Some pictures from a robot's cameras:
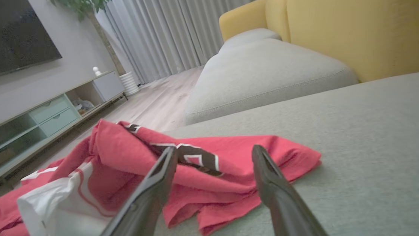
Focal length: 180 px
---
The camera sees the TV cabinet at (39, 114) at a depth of 1.75 m.
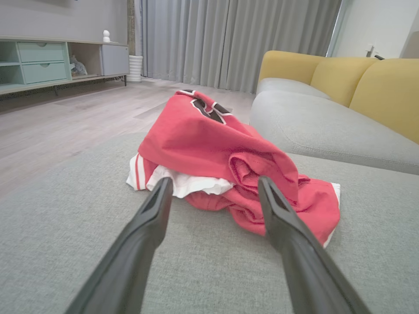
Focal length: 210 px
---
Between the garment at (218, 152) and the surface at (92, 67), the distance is 2.59 m.
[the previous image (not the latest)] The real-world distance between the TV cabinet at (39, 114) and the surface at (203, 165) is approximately 2.26 m.
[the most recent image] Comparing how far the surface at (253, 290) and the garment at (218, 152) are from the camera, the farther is the garment at (218, 152).
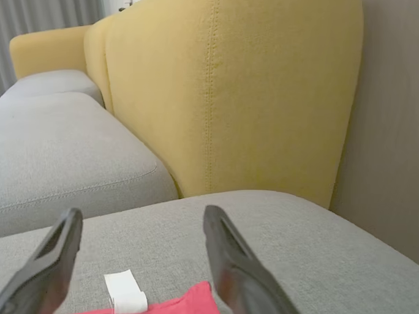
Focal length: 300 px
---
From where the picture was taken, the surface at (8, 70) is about 2.88 m away.
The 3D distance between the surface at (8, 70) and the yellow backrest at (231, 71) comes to 3.28 m.
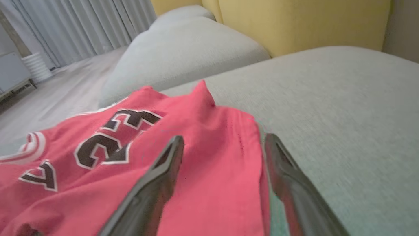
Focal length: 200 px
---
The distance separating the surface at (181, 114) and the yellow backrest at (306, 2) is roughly 0.46 m.
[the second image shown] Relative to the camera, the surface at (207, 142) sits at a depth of 0.23 m.
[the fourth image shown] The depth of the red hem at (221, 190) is 0.16 m.
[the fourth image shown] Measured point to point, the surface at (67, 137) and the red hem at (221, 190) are 0.26 m apart.
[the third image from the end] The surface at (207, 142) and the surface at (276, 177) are 0.09 m apart.
